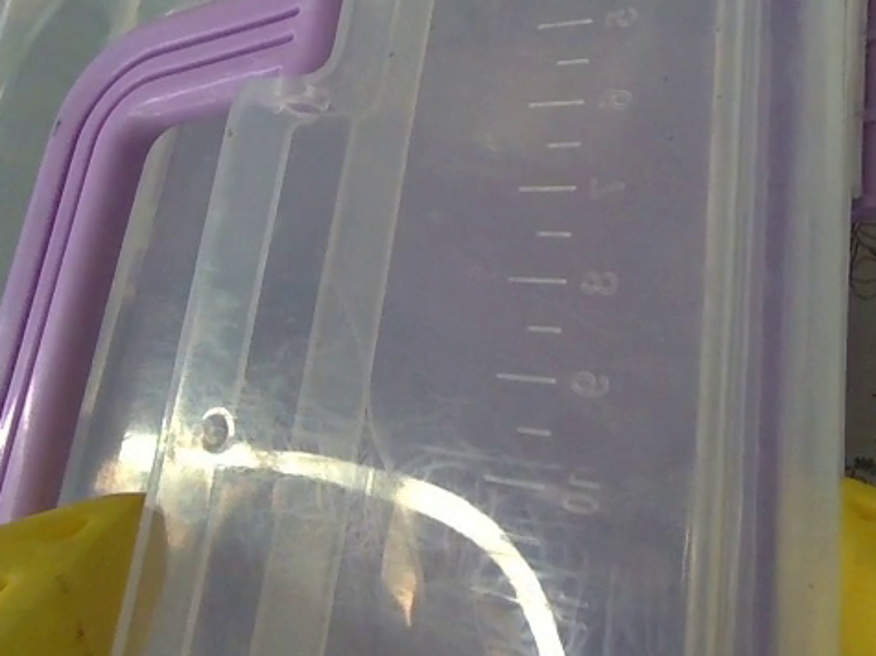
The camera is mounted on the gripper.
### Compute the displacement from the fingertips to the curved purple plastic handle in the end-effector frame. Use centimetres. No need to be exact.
5 centimetres to the left, 5 centimetres up and 5 centimetres forward.

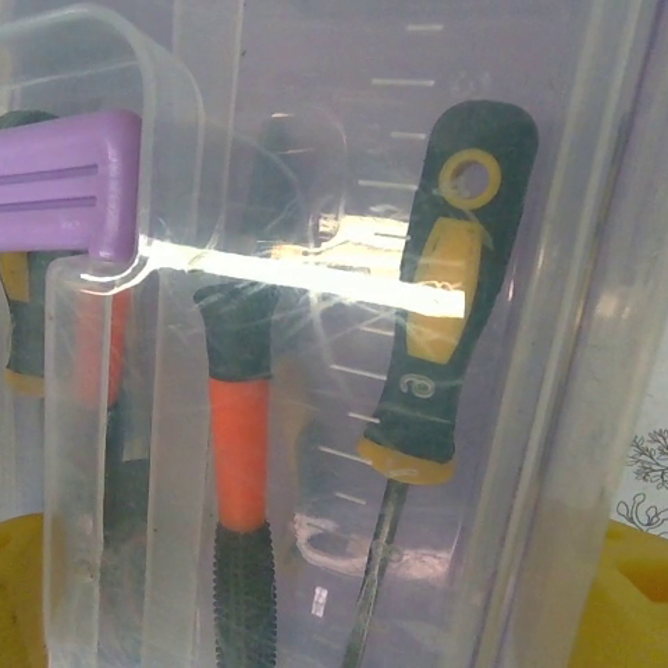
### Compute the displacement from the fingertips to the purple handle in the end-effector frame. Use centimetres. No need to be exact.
4 centimetres to the left, 6 centimetres up and 1 centimetre forward.

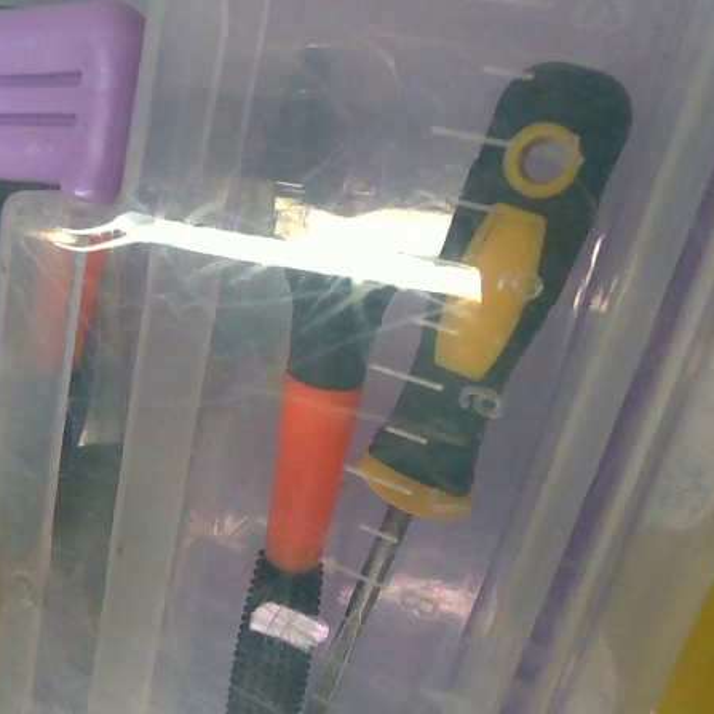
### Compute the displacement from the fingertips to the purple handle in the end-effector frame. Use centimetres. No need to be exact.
4 centimetres to the left, 7 centimetres up and 2 centimetres forward.

